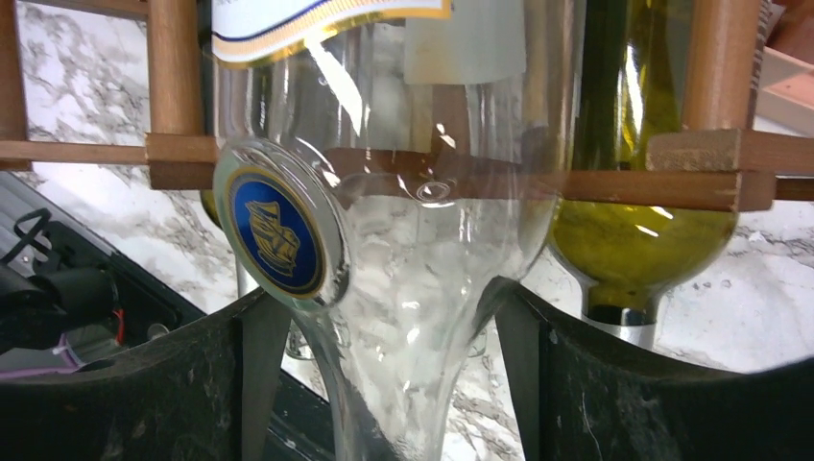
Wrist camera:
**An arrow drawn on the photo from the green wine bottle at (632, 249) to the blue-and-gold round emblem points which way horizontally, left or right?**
left

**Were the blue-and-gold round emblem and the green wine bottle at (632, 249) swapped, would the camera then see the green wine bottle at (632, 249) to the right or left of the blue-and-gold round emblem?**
left

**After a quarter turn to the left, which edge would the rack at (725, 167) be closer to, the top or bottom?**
top

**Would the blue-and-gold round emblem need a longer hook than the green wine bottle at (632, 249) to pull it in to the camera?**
no

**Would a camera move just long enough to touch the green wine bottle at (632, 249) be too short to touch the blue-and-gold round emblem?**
no

